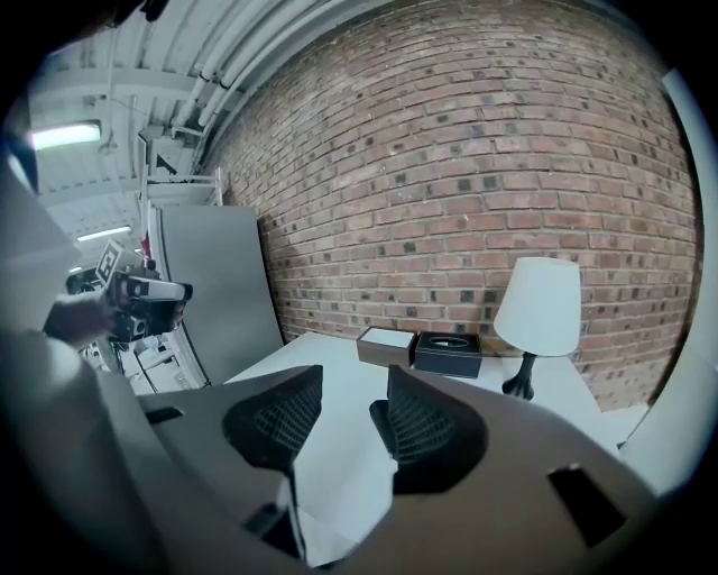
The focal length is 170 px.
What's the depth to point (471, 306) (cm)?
51.1 cm
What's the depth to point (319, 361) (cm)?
66.7 cm
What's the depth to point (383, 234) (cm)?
60.6 cm
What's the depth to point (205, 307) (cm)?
63.0 cm
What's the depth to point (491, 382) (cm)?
39.6 cm
